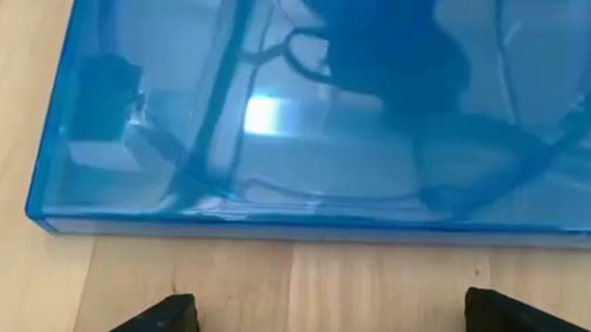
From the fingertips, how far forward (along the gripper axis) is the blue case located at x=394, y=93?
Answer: Approximately 3.0 cm
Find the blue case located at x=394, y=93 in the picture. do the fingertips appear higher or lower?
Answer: Lower
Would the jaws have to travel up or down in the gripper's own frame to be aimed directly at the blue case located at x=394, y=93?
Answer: Up
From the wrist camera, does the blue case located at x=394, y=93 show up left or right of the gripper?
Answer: Right
